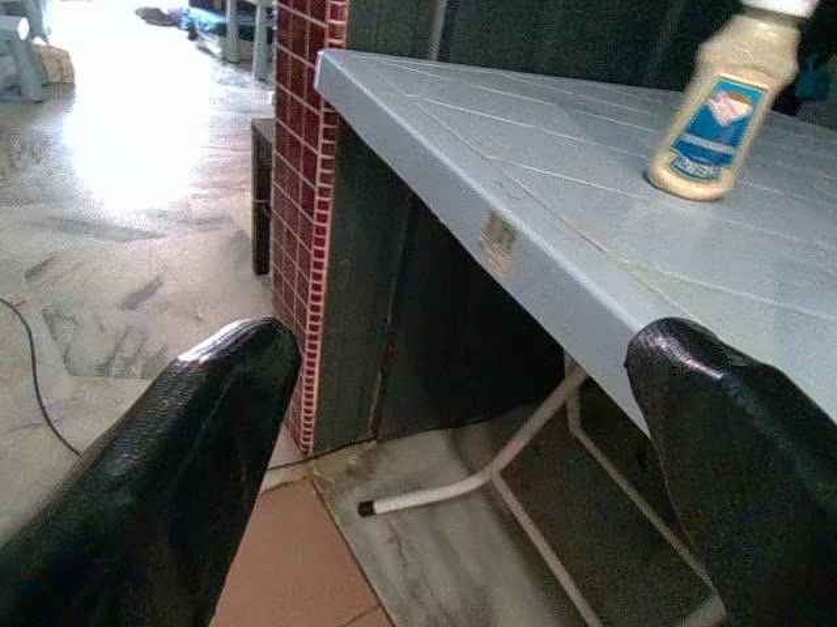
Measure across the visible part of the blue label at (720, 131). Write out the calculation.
Real size ≈ 3.4 cm
Endpoints: (696, 115), (739, 144)
Size in the image = √((739 - 696)² + (144 - 115)²) = 52 px
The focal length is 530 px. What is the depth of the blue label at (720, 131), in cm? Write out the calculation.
Distance = focal length × real size / size in the image = 530 × 3.4 / 52 = 34.7 cm
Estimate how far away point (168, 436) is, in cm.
6.1
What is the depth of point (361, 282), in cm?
79.8
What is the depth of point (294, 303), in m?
0.838
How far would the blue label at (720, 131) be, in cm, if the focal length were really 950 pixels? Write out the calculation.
Distance = focal length × real size / size in the image = 950 × 3.4 / 52 = 62.1 cm
